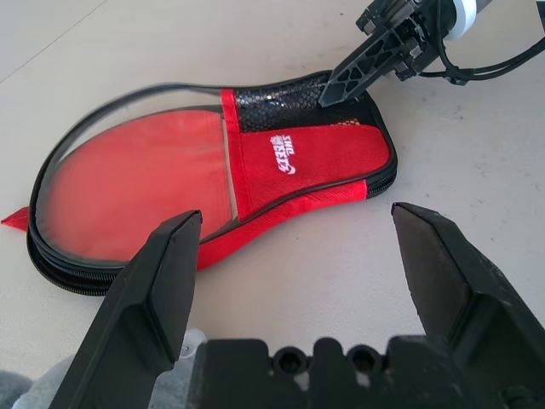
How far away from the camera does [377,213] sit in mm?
253

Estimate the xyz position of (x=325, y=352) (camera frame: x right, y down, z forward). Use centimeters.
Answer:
(1.0, 2.8, 6.4)

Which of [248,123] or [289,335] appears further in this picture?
[248,123]

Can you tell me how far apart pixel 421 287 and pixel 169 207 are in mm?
207

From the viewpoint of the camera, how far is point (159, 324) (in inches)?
3.25

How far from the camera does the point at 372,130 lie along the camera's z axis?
286mm

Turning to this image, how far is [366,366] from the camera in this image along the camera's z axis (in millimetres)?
65

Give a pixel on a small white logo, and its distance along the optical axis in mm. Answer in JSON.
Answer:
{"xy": [283, 155], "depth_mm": 281}

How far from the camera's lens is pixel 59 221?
26.1cm

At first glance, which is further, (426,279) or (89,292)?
(89,292)

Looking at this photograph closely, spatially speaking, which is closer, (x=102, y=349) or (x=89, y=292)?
(x=102, y=349)

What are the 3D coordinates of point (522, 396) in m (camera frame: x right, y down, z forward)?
(0.045, 0.035, 0.061)

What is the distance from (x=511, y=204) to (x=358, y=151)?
0.396ft

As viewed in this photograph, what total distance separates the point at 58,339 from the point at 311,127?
0.243 m

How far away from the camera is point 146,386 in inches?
3.25

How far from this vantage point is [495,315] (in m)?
0.075

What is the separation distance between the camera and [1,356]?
19.5cm
